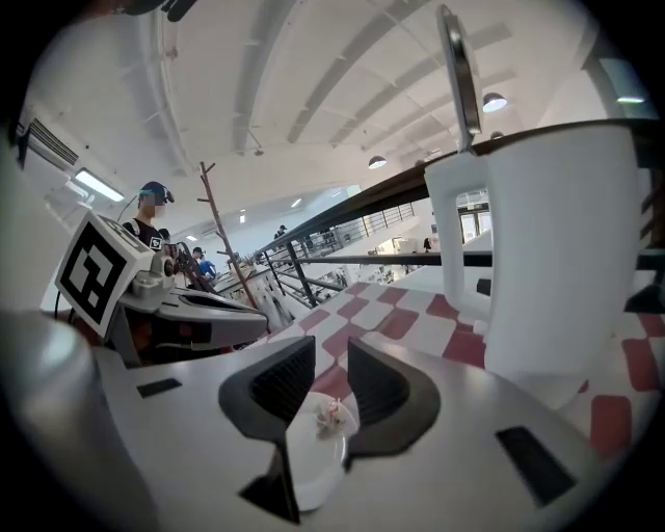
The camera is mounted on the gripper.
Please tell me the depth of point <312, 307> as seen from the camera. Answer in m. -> Around 1.37 meters
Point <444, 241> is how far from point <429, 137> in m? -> Around 6.79 meters
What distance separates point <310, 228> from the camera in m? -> Around 0.80 meters
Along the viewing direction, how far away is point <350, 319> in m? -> Around 0.36 meters
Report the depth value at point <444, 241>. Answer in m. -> Around 0.15 meters
